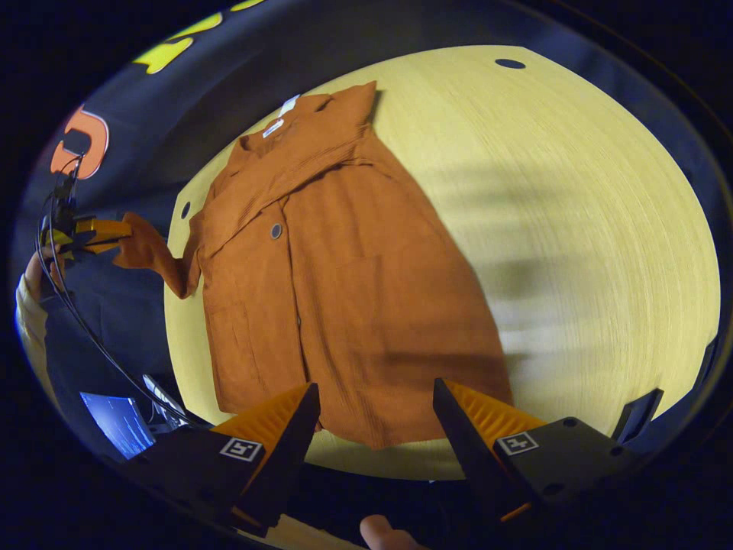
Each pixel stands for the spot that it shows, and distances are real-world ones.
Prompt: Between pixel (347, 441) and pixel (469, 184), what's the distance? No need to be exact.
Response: The distance separating pixel (347, 441) and pixel (469, 184) is roughly 0.35 m.

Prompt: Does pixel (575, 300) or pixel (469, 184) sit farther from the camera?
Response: Between pixel (575, 300) and pixel (469, 184), the object deeper in the scene is pixel (469, 184).

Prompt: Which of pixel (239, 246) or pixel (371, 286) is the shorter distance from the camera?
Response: Between pixel (239, 246) and pixel (371, 286), the one that comes first in depth is pixel (371, 286).

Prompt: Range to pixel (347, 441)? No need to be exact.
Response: The camera is separated from pixel (347, 441) by 0.23 m.

